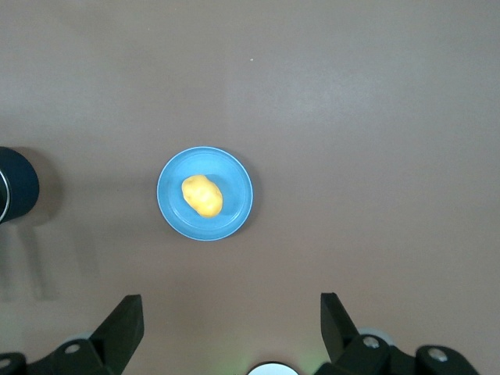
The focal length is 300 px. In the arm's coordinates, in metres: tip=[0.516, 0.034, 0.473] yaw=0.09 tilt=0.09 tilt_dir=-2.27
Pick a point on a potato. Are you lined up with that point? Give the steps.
Potato: at (203, 194)
Going straight down, the gripper lands at: (258, 176)
Offset right in the image ≈ -0.104 m
Offset up in the image ≈ -0.025 m
Image right, in the arm's axes = (cos(yaw), sin(yaw)) = (cos(0.09), sin(0.09)) = (0.996, 0.090)
Image up, in the arm's axes = (-sin(yaw), cos(yaw)) = (-0.090, 0.996)
Move = offset right * image right + offset up * image up = -0.104 * (0.996, 0.090) + (-0.025) * (-0.090, 0.996) = (-0.101, -0.034) m
New position = tip + move = (0.516, 0.034) + (-0.101, -0.034) = (0.415, 0.000) m
Length of the move = sqrt((-0.101)^2 + (-0.034)^2) = 0.107 m
Lined up (within 0.02 m)? 0.107 >= 0.02, so no
